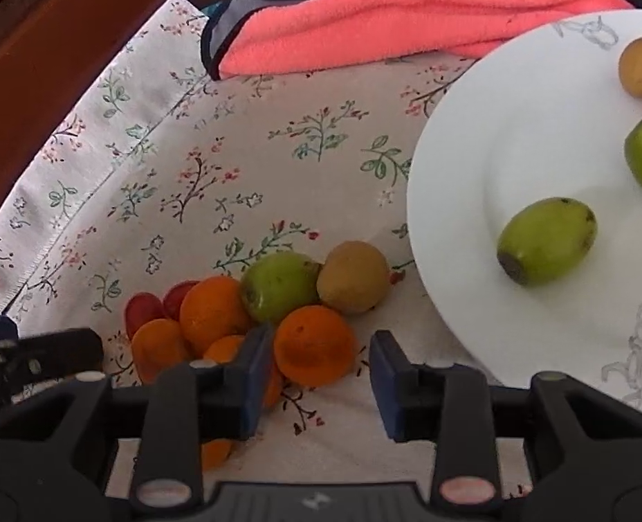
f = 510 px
What distance is the point at (x=14, y=448) from the camera at in cm? A rough figure will do. Leave out the unit.

6

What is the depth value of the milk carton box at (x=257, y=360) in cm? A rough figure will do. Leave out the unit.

no milk carton box in view

If you stretched a string from the point at (x=335, y=75) straight to the point at (x=620, y=298), how long would it be in cm? A rough figure will do. Leave out the unit.

21

Find the white plate. Give the pixel, then the depth in cm.

(x=461, y=185), 20 cm

